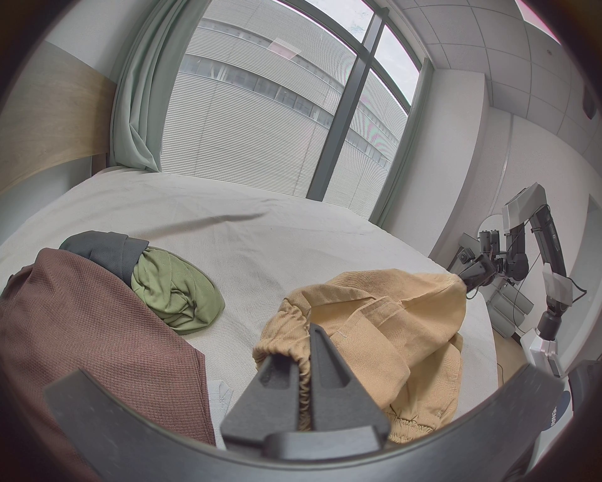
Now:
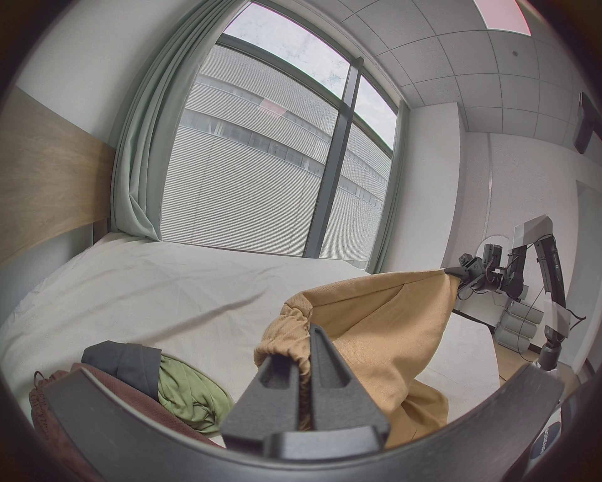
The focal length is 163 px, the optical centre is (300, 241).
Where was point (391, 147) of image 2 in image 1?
[410, 102]
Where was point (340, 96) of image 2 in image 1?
[360, 40]
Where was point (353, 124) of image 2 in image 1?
[371, 71]
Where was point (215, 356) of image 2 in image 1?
[208, 255]
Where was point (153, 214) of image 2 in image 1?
[153, 146]
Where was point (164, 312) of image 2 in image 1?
[158, 218]
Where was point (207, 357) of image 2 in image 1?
[199, 255]
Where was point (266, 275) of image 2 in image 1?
[269, 203]
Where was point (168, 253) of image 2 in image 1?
[168, 180]
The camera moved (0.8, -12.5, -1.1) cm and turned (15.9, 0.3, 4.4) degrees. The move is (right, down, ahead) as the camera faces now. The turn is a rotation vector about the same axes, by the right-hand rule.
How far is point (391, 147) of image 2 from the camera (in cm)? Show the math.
Same point in image 1: (410, 102)
Lens distortion: too large to triangulate
Depth ≈ 199.4 cm
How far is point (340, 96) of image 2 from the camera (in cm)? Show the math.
Same point in image 1: (360, 40)
Lens distortion: too large to triangulate
Depth ≈ 143.8 cm
